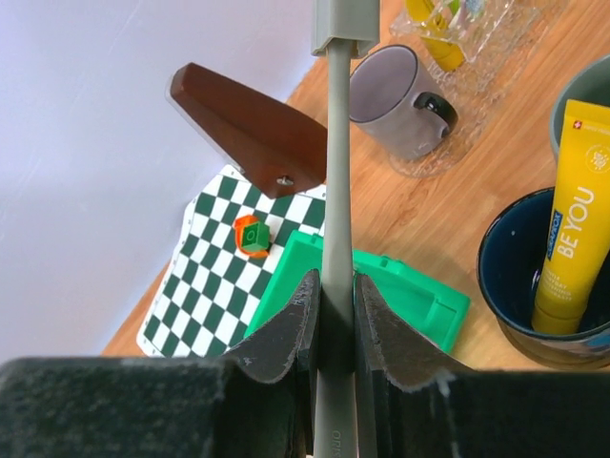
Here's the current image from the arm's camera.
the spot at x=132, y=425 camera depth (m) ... 0.032
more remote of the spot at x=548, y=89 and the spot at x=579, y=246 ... spot at x=548, y=89
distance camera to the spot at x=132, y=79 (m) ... 0.600
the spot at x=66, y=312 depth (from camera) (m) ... 0.749
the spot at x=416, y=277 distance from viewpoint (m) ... 0.318
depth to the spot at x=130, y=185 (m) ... 0.677
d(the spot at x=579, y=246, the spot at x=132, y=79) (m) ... 0.593
